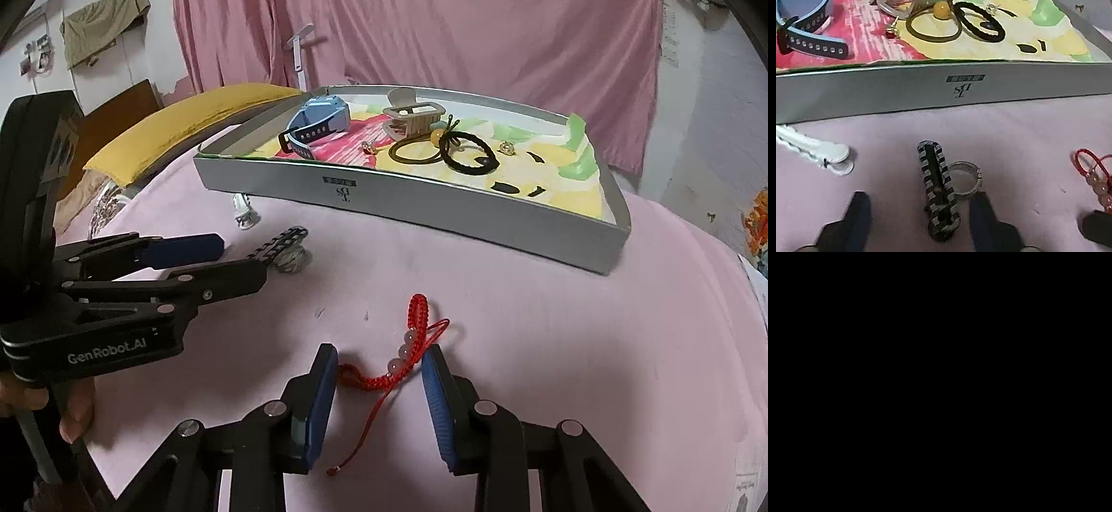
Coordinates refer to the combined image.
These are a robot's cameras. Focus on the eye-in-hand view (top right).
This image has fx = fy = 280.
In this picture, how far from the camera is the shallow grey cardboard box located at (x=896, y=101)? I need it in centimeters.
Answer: Maybe 16.0 cm.
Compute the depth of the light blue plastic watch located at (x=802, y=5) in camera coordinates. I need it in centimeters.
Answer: Estimated at 21.7 cm.
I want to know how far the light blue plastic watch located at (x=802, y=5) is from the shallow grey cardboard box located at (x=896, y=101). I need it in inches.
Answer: Close to 5.5 in.
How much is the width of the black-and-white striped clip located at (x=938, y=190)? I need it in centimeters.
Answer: It measures about 1.4 cm.
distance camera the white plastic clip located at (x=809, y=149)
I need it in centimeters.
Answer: That's 13.9 cm.
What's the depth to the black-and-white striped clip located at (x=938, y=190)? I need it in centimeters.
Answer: Depth: 13.4 cm.
